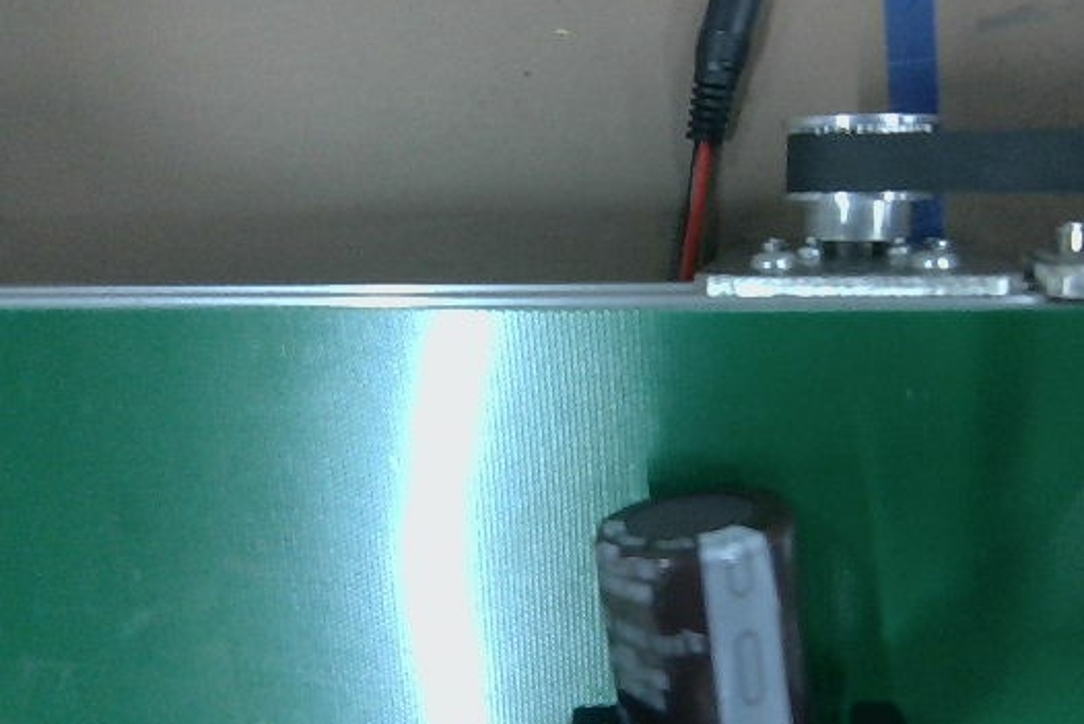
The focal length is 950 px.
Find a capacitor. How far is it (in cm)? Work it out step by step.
Location: (697, 568)
Opposite edges: (620, 702), (804, 679)
Size in the image = √((804 - 620)² + (702 - 679)²) = 185 px
Actual size ≈ 2.8 cm
Distance = focal length · actual size / size in the image = 950 · 2.8 / 185 = 14.4 cm
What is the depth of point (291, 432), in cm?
16.6
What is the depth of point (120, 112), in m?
0.23
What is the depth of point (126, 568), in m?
0.18
